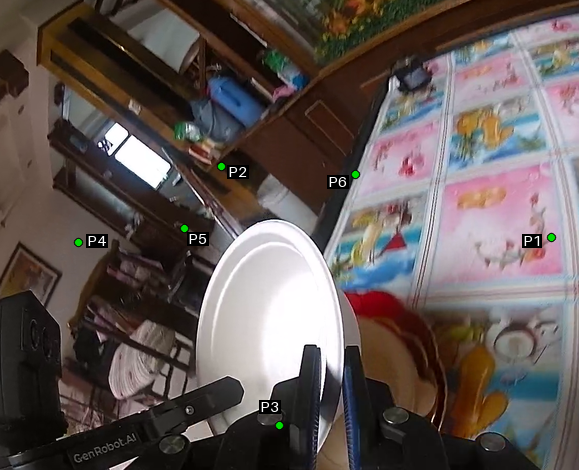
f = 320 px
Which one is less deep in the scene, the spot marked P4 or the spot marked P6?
Pretty sure it's the spot marked P6.
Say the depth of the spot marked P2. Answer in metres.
2.130 m or so.
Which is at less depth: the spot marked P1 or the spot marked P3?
I'd say the spot marked P3.
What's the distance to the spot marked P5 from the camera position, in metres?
Somewhere near 3.476 m.
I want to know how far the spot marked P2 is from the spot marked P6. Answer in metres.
My estimate is 1.784 m.
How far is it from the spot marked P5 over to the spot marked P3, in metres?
Straight line: 3.609 m.
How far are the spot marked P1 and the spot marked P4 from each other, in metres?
The distance is about 5.101 m.
